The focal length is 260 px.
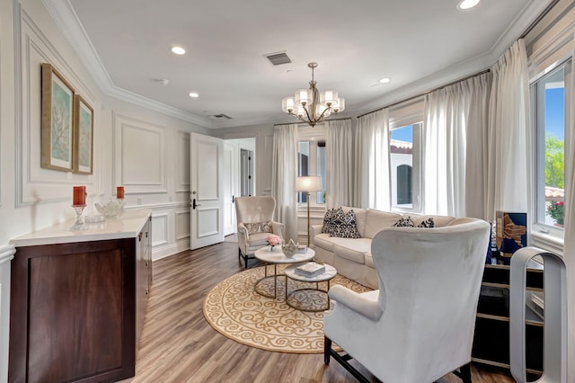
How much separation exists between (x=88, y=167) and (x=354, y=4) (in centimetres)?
304

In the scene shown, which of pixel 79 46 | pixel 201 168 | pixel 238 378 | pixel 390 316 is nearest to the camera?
pixel 390 316

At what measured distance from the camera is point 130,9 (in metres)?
2.07

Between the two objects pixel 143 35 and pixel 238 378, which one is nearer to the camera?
pixel 238 378

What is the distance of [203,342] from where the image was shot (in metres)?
2.09

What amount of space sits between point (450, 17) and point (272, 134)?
3620 mm

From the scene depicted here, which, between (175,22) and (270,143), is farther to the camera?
(270,143)

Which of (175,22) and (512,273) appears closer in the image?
(512,273)

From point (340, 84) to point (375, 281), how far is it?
2636mm

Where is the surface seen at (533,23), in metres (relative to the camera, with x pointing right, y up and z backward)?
(1.98, 1.35, -2.09)

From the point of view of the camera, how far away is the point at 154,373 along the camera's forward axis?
175 centimetres

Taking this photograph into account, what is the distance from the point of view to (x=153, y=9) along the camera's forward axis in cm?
206

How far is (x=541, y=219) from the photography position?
7.47ft

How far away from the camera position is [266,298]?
2.88m

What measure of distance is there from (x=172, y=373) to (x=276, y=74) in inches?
124

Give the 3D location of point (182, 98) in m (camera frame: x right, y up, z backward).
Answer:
(-1.69, 1.51, -4.20)

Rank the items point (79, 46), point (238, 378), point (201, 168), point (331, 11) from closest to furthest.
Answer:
point (238, 378)
point (331, 11)
point (79, 46)
point (201, 168)

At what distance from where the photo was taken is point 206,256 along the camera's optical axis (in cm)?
455

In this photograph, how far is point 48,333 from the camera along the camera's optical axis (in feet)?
4.94

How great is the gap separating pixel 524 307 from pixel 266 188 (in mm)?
4677

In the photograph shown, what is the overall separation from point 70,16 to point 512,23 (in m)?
3.72

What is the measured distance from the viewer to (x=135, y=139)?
4.18 m

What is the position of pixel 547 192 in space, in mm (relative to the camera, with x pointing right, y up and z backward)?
(2223, -12, -2219)
